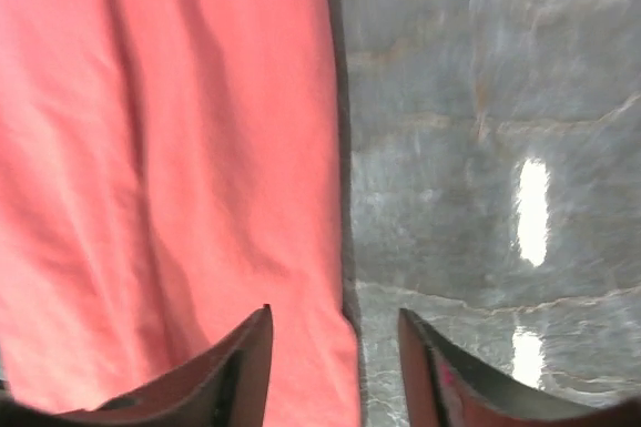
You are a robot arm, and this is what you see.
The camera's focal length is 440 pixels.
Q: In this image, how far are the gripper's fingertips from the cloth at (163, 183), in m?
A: 0.117 m.
